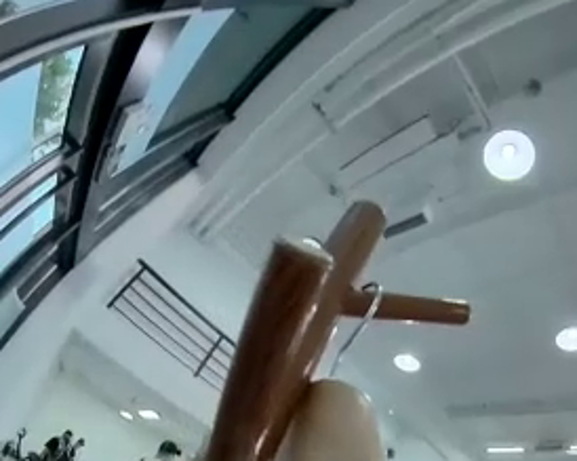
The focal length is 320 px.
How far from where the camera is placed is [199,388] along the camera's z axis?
4259 millimetres

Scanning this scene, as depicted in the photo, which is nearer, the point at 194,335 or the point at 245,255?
the point at 194,335

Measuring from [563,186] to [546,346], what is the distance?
10.054 feet

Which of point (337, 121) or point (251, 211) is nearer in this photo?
point (337, 121)

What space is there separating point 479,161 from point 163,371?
475.3cm

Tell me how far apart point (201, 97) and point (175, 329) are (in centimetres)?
303.9

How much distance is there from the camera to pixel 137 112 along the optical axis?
1690 mm

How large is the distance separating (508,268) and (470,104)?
247.7cm

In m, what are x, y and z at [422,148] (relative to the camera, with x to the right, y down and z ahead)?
(1.418, -0.984, 3.489)

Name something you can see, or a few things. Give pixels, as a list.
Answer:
- rack (266, 371)

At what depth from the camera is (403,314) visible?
0.188 metres

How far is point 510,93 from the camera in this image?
317.4 cm

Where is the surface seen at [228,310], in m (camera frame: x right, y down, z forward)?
(-0.967, 1.202, 5.035)

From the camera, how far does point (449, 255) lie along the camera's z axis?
4.579m

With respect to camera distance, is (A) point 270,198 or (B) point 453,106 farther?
(A) point 270,198

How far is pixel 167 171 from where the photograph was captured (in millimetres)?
3891

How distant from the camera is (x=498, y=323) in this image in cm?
457.1

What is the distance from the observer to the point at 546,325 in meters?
4.034
